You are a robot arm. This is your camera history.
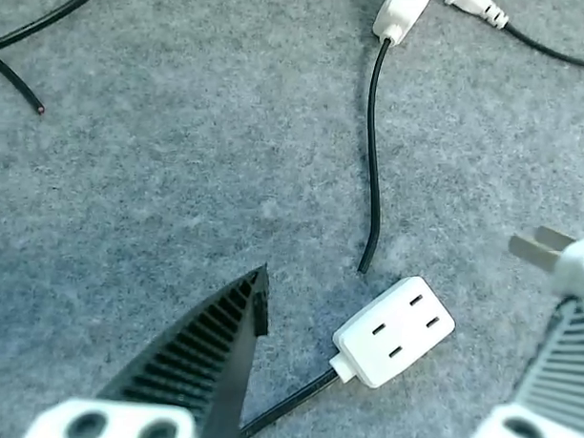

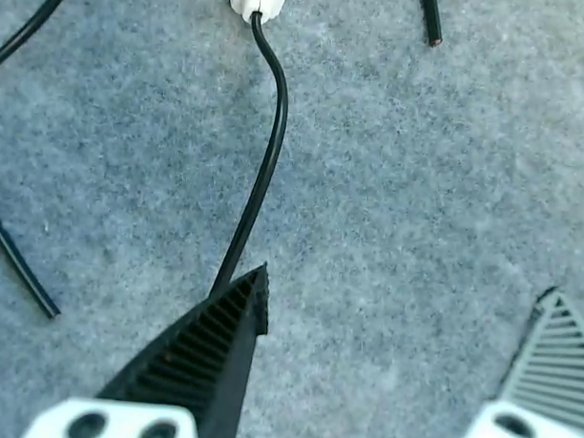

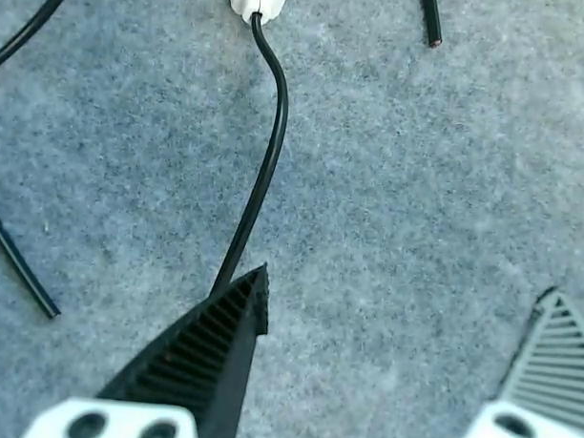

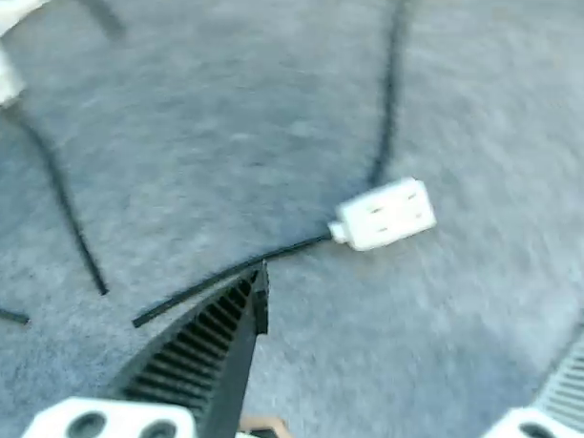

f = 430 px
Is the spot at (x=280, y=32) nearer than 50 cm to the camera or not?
Yes
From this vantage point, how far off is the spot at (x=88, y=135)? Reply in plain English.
The depth at the spot at (x=88, y=135) is 30.9 cm.
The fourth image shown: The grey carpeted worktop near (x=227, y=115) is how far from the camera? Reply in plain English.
The camera sees the grey carpeted worktop near (x=227, y=115) at a depth of 29.6 cm.
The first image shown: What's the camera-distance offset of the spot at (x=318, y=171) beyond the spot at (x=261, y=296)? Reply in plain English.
The difference in camera distance, the spot at (x=318, y=171) minus the spot at (x=261, y=296), is 15.7 cm.
